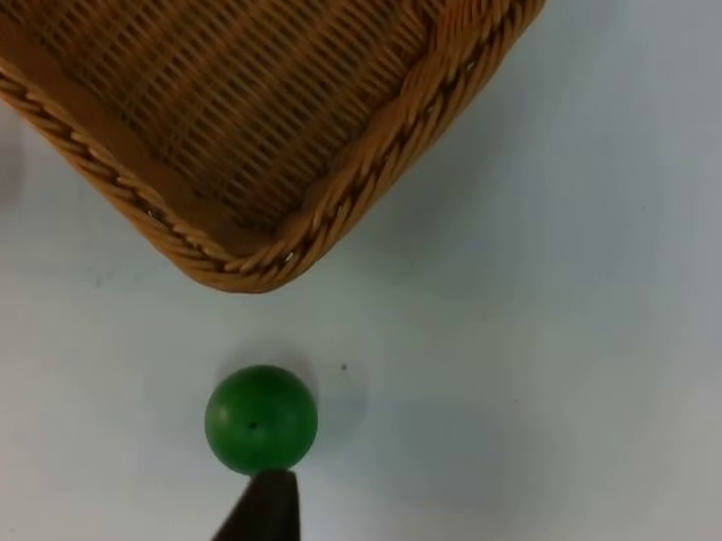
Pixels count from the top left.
1. What's the camera's distance to the spot at pixel (416, 468), in millimeters? No need to be exact. Don't use digits.
three hundred thirty-three millimetres
2. depth from camera for the basket seen at (311, 218)
(in millimeters) No need to be exact. Don't use digits.
two hundred eighty-two millimetres
3. If you measured straight from the spot at pixel (512, 334) to the basket seen at (311, 218) with a ruler, what would you get, in millimeters? No need to be exact. Don't use digits.
one hundred ten millimetres
4. How far from the camera would you say the spot at pixel (576, 348) is, in millimeters? No need to be exact. Don't use digits.
three hundred forty-two millimetres
